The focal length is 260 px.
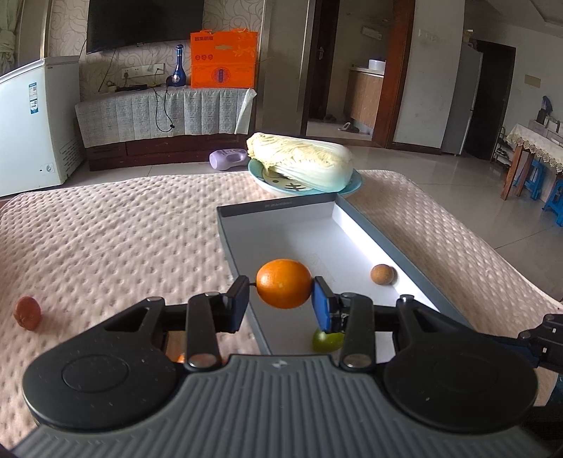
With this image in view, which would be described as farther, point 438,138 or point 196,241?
point 438,138

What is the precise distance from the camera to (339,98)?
318.9cm

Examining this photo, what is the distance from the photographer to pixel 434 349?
5.6cm

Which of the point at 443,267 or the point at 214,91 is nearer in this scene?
the point at 443,267

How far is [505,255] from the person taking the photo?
1.205 metres

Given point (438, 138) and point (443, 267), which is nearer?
point (443, 267)

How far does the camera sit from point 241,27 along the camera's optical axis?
1.552 metres

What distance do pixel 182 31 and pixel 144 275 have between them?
6.146 ft

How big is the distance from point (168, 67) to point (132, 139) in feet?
2.072

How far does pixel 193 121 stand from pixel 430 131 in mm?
2446

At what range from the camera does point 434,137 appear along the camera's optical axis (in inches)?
99.81

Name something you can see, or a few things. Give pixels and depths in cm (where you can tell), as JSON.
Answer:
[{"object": "cabbage", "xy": [303, 160], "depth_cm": 41.6}, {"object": "green fruit", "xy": [327, 341], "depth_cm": 19.2}, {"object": "small brown fruit", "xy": [383, 274], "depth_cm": 26.4}, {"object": "blue plate", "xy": [355, 185], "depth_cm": 42.6}, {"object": "grey box", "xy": [278, 206], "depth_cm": 33.7}, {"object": "wrinkled red-orange fruit", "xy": [27, 313]}]

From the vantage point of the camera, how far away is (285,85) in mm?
1868

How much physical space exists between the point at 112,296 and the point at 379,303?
279 millimetres

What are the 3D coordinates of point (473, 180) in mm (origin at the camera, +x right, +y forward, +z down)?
(2033, 2219, -429)

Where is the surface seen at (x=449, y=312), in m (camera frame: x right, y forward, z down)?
(0.159, 0.200, 0.086)

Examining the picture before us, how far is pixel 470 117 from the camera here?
2.514 m

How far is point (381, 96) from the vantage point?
234.2cm
